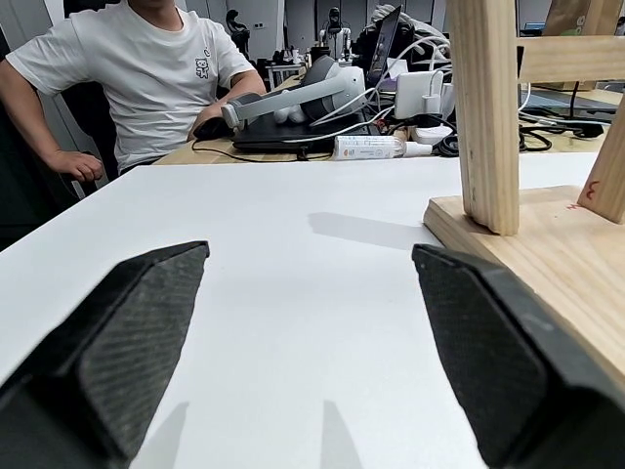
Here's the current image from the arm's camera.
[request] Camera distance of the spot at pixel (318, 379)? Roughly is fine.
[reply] 6 in
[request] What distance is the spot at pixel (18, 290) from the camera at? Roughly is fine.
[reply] 9 in
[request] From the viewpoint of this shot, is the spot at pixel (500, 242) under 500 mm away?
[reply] yes
